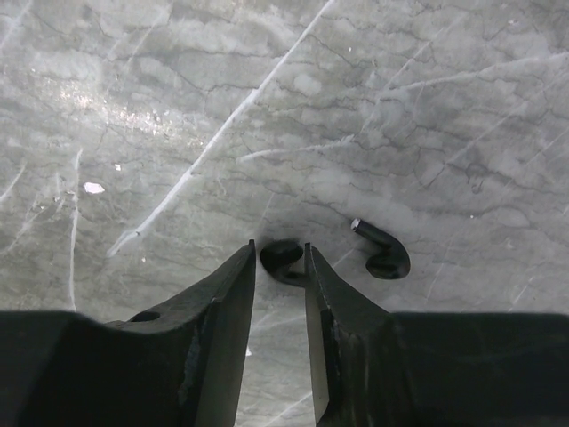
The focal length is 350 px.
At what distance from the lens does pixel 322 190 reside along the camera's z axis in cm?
14.6

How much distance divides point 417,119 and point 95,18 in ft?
0.401

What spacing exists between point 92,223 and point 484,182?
16.9 cm

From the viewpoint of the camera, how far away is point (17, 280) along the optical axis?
0.166 m

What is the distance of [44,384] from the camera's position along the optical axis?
3.1 cm

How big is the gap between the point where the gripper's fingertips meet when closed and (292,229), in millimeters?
13

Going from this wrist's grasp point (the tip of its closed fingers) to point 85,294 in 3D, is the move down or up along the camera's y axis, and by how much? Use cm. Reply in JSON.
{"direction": "down", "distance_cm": 2.1}

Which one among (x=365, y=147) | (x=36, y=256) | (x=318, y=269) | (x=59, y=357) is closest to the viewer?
(x=59, y=357)

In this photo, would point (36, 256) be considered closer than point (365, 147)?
No

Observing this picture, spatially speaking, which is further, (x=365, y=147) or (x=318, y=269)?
(x=365, y=147)

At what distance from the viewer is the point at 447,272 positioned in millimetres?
160

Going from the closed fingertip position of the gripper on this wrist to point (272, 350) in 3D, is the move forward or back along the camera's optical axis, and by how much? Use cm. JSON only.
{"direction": "forward", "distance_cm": 3.1}

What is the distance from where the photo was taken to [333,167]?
14.2cm

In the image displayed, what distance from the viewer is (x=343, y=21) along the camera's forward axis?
121 millimetres

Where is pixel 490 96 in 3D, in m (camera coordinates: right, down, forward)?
(0.075, -0.043, 0.130)

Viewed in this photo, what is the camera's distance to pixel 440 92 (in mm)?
130

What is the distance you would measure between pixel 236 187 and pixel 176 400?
9.5 cm

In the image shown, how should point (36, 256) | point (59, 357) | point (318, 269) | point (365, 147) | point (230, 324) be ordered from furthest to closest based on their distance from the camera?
point (36, 256), point (365, 147), point (318, 269), point (230, 324), point (59, 357)

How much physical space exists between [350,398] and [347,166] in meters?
0.101

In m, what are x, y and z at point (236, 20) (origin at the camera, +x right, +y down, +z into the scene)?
(-0.019, -0.067, 0.121)

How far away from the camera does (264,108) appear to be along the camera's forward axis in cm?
13.3

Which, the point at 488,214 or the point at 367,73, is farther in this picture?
the point at 488,214

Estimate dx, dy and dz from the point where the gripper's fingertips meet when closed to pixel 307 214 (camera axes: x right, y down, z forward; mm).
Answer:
(12, -17, 1)

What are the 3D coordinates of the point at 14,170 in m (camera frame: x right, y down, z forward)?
(-0.115, -0.017, 0.144)

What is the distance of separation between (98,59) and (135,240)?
0.246 feet

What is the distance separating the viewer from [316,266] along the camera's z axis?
0.385 ft

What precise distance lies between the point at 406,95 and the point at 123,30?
0.105 meters
